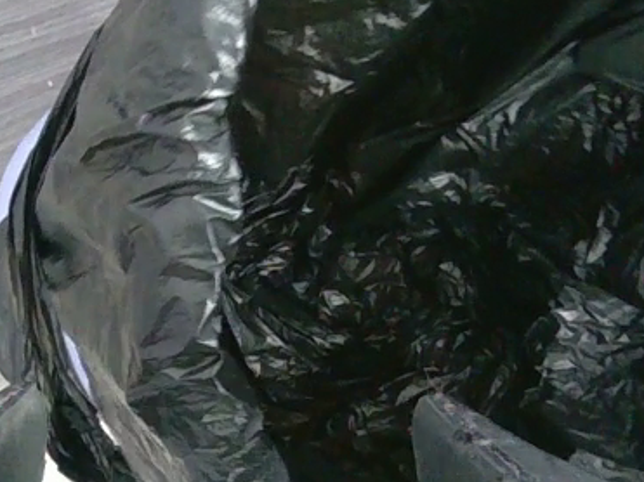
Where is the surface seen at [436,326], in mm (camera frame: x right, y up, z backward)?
(54, -42, -365)

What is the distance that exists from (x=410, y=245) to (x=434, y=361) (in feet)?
0.202

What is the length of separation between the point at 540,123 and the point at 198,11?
0.217m

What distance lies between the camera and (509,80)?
0.335 m

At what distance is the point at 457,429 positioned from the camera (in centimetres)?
12.0

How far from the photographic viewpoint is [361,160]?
387 mm

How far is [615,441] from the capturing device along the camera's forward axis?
10.67 inches

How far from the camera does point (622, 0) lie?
284mm

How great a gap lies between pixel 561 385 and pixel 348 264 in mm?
128

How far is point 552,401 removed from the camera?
29.2cm

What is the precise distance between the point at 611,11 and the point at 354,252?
0.523ft

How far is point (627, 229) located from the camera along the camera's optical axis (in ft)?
1.082

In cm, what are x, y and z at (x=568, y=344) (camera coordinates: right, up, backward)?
(9.7, -4.2, -30.7)

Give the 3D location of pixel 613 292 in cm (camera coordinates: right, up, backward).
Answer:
(11.9, -2.2, -32.3)

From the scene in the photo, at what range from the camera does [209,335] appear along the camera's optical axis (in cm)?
14.9

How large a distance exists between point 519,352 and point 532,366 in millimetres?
14

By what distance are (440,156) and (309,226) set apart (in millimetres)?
73

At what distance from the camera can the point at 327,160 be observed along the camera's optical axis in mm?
385
